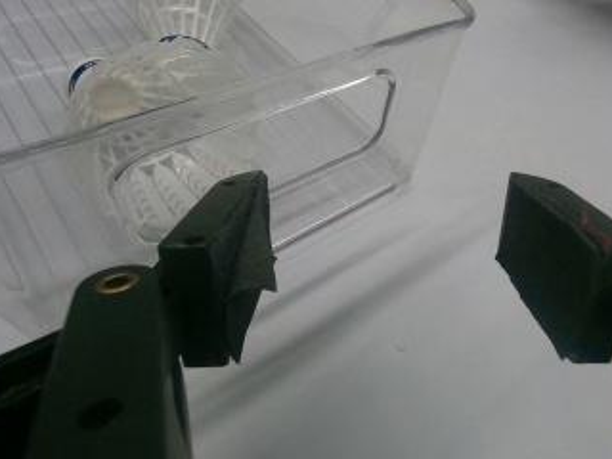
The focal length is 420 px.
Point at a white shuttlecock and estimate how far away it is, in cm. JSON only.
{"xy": [192, 18], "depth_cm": 18.1}
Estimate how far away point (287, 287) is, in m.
0.15
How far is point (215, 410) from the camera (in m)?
0.12
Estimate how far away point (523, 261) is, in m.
0.10
